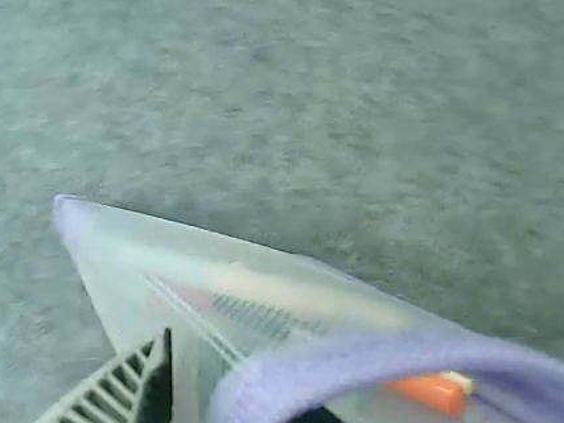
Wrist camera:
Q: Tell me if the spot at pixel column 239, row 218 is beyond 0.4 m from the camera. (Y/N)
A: N
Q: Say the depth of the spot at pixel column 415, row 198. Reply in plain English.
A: It's about 0.318 m away.
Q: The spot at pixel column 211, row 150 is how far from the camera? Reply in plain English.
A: Looks like 0.313 m.
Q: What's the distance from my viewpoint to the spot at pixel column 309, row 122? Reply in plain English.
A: About 0.323 m.
